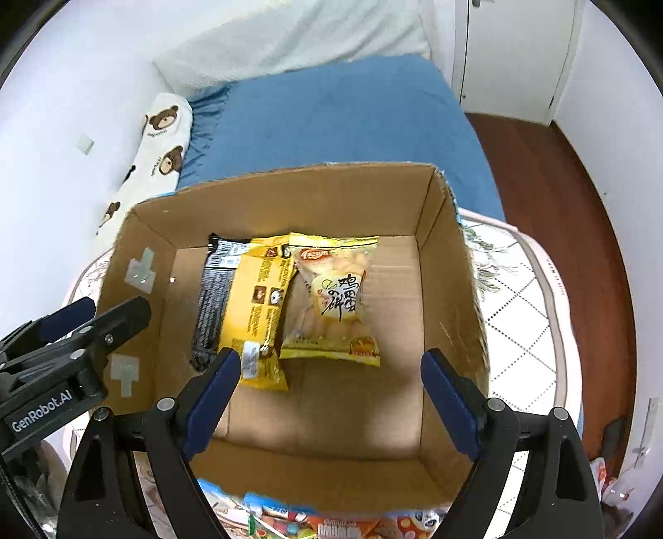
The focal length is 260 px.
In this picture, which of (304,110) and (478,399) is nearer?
(478,399)

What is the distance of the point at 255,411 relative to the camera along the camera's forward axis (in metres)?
0.223

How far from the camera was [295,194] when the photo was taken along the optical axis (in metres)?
0.211

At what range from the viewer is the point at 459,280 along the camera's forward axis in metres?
0.162

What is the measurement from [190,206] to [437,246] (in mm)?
236

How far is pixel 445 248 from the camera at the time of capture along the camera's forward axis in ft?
0.597

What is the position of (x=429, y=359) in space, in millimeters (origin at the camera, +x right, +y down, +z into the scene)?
(43, 34, 99)

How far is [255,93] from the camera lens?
3.098ft

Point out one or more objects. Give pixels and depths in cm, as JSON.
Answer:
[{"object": "open cardboard box", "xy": [452, 257], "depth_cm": 17.2}, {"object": "tablecloth", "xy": [526, 324], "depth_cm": 21.3}, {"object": "yellow pack", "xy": [261, 307], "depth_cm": 22.8}, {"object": "black pack", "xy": [216, 290], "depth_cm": 24.2}]

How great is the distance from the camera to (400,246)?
0.839ft

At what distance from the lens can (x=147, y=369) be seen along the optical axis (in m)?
0.240

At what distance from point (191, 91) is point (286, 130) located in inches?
34.26

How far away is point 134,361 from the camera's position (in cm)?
22.2

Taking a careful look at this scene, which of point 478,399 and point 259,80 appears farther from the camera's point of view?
point 259,80

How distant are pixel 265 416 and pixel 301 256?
161mm

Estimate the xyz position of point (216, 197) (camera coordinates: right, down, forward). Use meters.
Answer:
(-0.106, -0.076, 0.217)

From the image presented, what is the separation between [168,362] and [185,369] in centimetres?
3.2

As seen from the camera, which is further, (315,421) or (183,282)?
(183,282)
